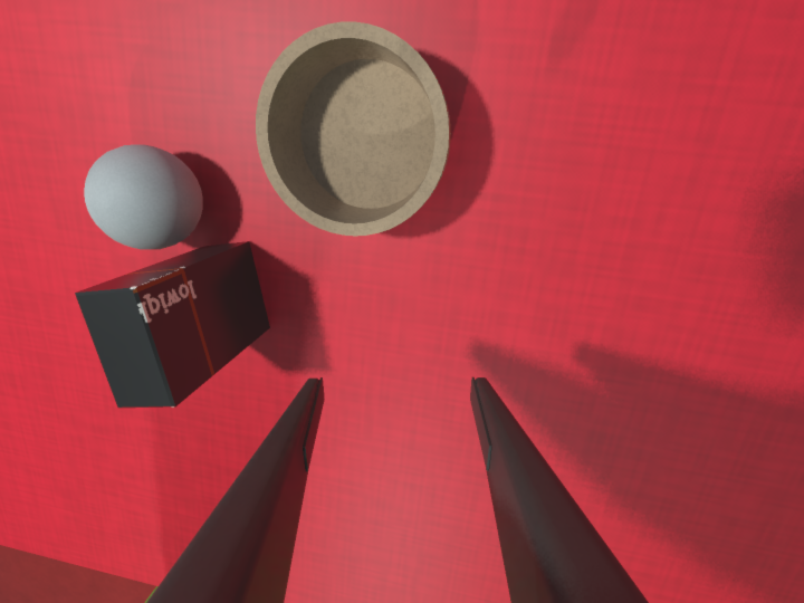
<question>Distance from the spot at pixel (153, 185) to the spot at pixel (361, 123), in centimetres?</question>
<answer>8 cm</answer>
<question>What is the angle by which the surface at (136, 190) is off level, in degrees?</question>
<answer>36 deg</answer>
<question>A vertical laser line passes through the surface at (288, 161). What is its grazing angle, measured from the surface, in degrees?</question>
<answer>4 deg</answer>
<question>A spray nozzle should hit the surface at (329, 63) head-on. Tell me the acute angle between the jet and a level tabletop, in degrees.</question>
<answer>10 deg</answer>
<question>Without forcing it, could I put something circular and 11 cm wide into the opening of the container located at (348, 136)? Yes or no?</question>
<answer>no</answer>
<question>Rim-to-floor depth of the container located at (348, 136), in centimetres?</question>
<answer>2 cm</answer>
